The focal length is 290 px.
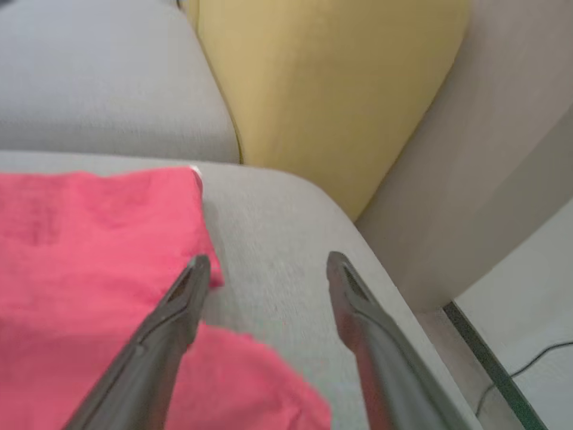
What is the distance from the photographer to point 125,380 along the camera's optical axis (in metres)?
0.06

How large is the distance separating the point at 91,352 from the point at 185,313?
0.10 m

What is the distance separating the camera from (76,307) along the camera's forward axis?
0.501 ft

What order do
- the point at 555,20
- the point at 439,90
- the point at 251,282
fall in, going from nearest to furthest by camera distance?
the point at 251,282
the point at 555,20
the point at 439,90

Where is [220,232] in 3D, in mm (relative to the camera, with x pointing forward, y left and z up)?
(296, 67, -18)

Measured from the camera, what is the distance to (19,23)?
634mm

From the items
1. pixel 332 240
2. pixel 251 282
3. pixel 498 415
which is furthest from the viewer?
pixel 498 415

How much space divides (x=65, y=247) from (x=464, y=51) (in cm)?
64.7

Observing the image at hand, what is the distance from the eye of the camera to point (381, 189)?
0.69 metres

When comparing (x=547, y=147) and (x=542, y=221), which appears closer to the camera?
(x=547, y=147)

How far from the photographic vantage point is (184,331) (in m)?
0.08

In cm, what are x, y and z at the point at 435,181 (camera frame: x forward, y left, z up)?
(58.7, -28.2, 6.2)

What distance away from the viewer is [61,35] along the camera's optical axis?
61.4 cm

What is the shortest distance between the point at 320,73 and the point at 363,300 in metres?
0.44

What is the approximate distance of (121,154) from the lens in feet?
1.52

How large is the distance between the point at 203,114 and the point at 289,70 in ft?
0.64

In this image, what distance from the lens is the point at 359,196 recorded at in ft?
2.20

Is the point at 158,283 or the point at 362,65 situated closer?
the point at 158,283

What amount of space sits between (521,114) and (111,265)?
1.876 ft

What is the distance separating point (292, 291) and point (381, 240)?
1.548ft

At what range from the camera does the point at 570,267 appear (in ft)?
1.96

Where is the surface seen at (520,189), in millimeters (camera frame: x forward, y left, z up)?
(517, -391, 42)

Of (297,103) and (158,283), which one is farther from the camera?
(297,103)
